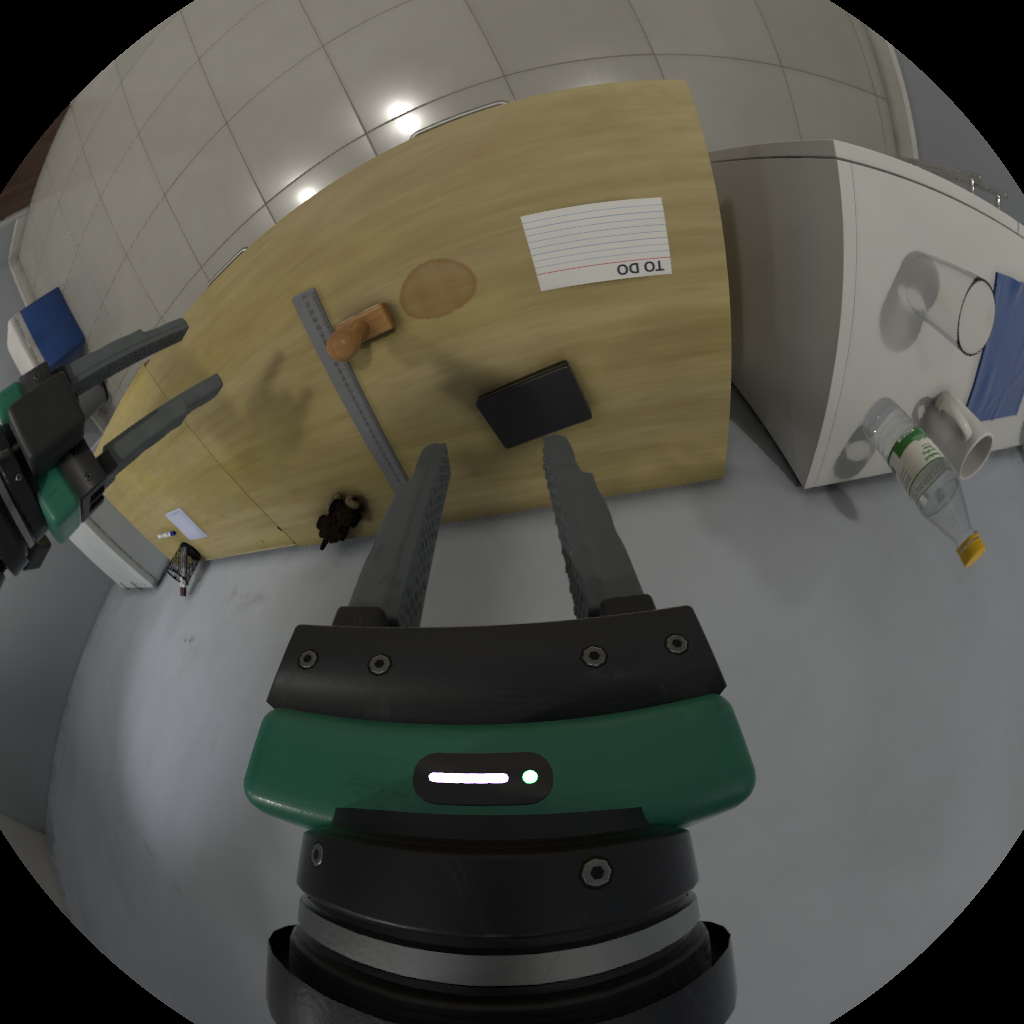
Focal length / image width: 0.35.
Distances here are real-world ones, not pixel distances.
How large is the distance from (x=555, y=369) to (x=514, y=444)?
107 mm

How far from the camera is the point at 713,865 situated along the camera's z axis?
6.79 inches

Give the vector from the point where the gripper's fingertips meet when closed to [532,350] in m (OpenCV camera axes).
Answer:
(0.028, -0.139, 0.180)

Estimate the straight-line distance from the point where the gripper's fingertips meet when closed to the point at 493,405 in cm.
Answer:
23.3

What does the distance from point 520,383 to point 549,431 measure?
0.068 meters

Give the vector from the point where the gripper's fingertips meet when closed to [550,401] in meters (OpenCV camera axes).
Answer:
(0.048, -0.091, 0.205)

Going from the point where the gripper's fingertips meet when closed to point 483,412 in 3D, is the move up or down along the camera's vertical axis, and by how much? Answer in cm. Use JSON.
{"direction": "up", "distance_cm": 8.3}

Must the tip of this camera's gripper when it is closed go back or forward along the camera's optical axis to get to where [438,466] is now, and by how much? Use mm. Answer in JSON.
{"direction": "back", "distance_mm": 24}

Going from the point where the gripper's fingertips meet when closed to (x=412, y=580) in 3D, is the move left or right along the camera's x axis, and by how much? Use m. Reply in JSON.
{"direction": "left", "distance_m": 0.019}

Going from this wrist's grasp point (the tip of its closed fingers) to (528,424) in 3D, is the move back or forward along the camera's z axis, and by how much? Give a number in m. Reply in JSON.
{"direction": "forward", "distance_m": 0.230}

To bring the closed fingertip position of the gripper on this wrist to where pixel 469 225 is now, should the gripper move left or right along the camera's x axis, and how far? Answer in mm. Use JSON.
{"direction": "left", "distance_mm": 30}

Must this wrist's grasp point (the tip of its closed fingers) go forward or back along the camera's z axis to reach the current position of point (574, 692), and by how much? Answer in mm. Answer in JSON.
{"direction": "back", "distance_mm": 115}

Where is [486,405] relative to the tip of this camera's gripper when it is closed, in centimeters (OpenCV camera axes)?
(-2.0, -8.9, 21.6)

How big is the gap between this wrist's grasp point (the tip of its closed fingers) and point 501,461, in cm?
30.0

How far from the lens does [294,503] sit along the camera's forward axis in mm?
564

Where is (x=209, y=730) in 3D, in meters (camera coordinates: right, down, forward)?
(-0.563, 0.407, 0.419)

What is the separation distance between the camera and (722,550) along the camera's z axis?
15.12 inches

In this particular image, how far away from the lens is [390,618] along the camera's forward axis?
0.079 m

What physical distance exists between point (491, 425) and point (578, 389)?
10.6 cm

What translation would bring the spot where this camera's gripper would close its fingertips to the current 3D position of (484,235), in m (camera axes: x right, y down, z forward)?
(-0.017, -0.221, 0.093)
